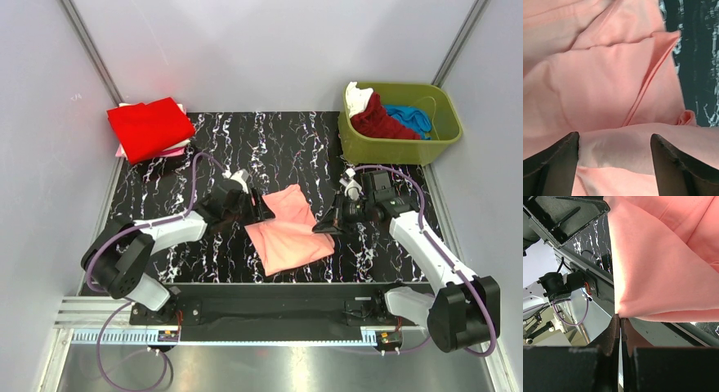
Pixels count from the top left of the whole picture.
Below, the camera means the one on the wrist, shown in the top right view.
How far is the salmon-pink t-shirt at (607, 80) in front of your fingers, counting only the gripper's forward direction?
roughly 3.0 inches
Sideways move to line up with the salmon-pink t-shirt at (607, 80), please.
0.4 inches to the left
